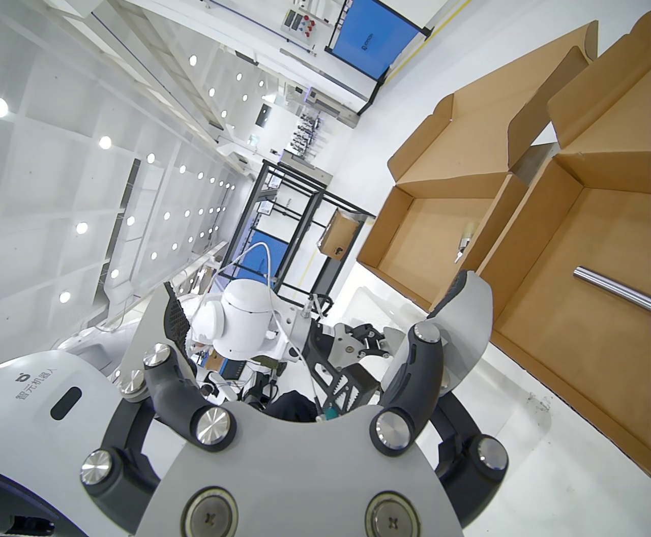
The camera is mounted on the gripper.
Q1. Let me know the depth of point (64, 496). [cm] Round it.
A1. 30 cm

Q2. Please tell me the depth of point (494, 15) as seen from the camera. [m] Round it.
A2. 1.54 m

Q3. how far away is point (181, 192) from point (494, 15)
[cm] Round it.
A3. 559 cm

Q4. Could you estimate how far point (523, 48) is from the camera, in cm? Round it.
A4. 119 cm

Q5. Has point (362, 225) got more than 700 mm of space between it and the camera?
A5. Yes

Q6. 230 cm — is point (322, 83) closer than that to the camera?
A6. No

